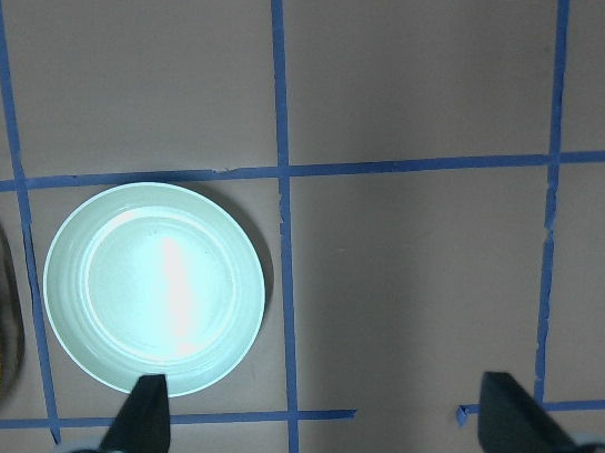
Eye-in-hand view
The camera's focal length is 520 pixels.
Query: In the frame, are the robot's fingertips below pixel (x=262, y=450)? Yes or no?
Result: No.
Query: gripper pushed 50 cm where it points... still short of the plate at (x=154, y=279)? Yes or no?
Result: No
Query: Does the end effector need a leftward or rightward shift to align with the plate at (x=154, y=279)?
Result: Easy: left.
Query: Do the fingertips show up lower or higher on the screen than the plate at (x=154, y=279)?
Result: The fingertips are lower in the picture.
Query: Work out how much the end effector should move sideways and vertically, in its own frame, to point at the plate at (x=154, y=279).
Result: Move the gripper 13.8 cm left and 4.2 cm down.
